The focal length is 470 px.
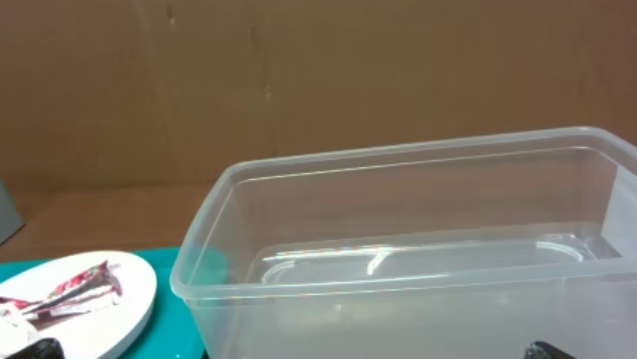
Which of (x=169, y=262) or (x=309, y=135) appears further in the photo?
(x=309, y=135)

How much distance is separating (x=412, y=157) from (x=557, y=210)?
13.5 centimetres

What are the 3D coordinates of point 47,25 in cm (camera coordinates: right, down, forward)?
(-35.1, -19.9, 59.0)

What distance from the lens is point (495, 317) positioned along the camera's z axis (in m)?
0.255

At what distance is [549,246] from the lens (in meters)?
0.414

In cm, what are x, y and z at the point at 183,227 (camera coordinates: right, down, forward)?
(-16.0, 5.7, 54.7)

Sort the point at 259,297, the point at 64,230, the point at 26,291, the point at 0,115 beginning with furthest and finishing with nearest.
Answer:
1. the point at 0,115
2. the point at 64,230
3. the point at 26,291
4. the point at 259,297

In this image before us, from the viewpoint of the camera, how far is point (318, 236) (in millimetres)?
445

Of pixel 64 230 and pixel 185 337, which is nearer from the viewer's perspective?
pixel 185 337

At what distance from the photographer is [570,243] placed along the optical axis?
41.1 cm

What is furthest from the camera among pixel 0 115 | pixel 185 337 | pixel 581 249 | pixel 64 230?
pixel 0 115

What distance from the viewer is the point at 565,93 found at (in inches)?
21.95

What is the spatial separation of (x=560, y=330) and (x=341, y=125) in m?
0.390

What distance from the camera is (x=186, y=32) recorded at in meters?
0.574

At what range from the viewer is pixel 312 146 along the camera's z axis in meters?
0.623

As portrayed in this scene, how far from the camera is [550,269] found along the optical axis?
0.239 meters

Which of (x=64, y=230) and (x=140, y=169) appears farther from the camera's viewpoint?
(x=140, y=169)

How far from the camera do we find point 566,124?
574mm

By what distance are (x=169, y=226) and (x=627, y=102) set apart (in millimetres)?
549

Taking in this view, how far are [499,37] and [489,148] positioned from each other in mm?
203

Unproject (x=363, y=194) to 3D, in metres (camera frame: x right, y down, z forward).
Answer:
(0.039, 0.013, 0.422)

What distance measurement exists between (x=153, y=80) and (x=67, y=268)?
10.56 inches

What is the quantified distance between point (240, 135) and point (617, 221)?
0.432 meters
